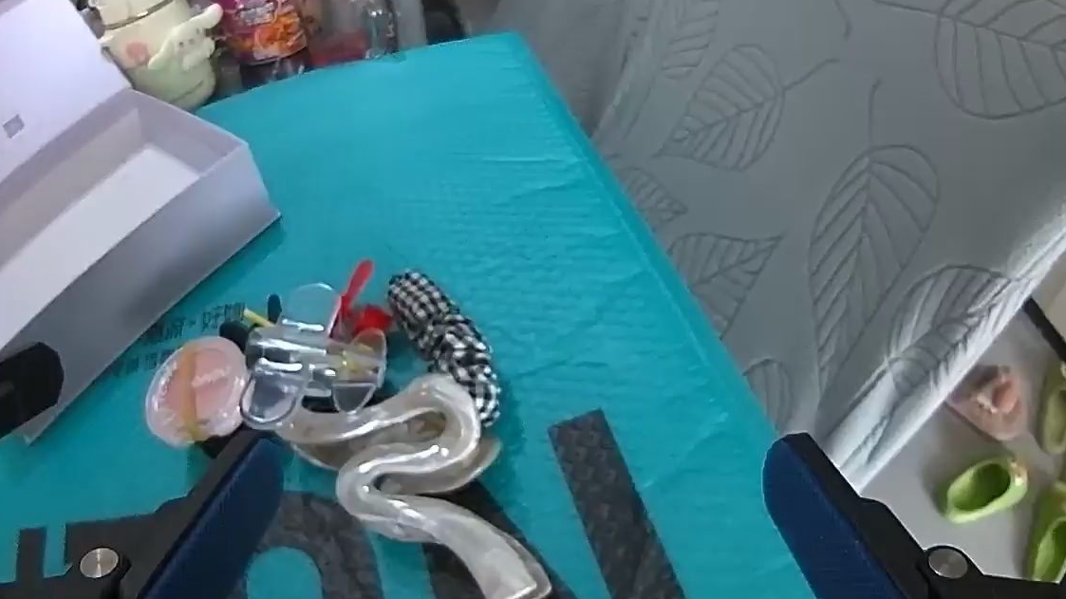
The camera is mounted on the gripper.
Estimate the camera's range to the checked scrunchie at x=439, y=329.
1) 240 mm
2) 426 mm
1)
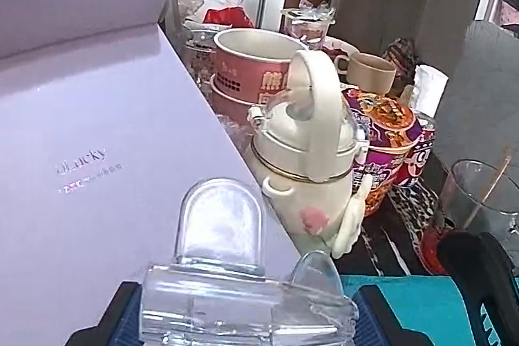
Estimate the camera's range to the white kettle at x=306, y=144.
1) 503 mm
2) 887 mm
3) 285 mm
3)
